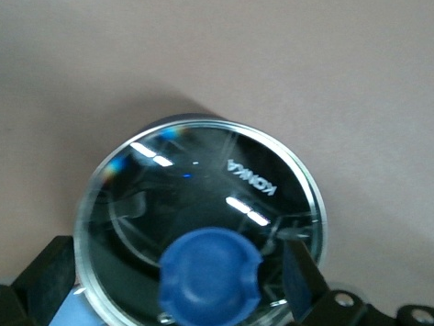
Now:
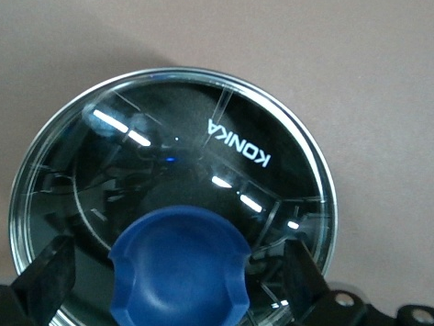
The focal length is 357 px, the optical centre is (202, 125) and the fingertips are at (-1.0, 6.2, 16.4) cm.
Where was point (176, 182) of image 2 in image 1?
[203, 204]
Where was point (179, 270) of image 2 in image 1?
[207, 274]
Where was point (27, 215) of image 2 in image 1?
[89, 229]
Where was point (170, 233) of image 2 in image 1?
[201, 247]
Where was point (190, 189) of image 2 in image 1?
[213, 210]
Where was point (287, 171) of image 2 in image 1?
[289, 197]
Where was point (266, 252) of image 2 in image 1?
[269, 258]
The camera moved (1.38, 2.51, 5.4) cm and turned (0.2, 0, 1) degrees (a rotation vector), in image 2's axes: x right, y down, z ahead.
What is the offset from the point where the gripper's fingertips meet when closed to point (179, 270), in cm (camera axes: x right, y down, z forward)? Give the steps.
Match in image 1: (207, 274)
Lens distortion: small
Without the rotation = (207, 274) rotated by (-0.2, 0, -1) degrees = (210, 275)
Shift in x = 210 − 179 = 31 px
Pixels from centre = 210 − 202 = 8 px
Depth = (focal length × move right − pixels from centre × move ahead) / shift = (357 × 1.38 − 8 × 5.4) / 31 = (492.66 − 43.2) / 31 = 449.46 / 31 = 14.5 cm
Right of the camera = (x − centre x) × depth / focal length = (179 − 202) × 14.5 / 357 = -0.9 cm
Down from the camera = (y − centre y) × depth / focal length = (270 − 125) × 14.5 / 357 = 5.9 cm
From the fingertips = (right, down, depth) − fingertips = (-0.9, 5.9, 14.5) − (-1.0, 6.2, 16.4) = (0.1, -0.3, -1.9) cm
Between the fingers? yes
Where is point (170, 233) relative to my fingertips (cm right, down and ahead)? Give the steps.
Match in image 1: (201, 247)
Lens distortion: small
Without the rotation = (201, 247) rotated by (-0.2, 0, -1) degrees = (203, 248)
Shift in x = 203 − 170 = 33 px
Pixels from centre = 203 − 202 = 1 px
Depth = (focal length × move right − pixels from centre × move ahead) / shift = (357 × 1.38 − 1 × 5.4) / 33 = (492.66 − 5.4) / 33 = 487.26 / 33 = 14.8 cm
Right of the camera = (x − centre x) × depth / focal length = (170 − 202) × 14.8 / 357 = -1.3 cm
Down from the camera = (y − centre y) × depth / focal length = (233 − 125) × 14.8 / 357 = 4.5 cm
From the fingertips = (right, down, depth) − fingertips = (-1.3, 4.5, 14.8) − (-1.0, 6.2, 16.4) = (-0.3, -1.7, -1.6) cm
Between the fingers? no
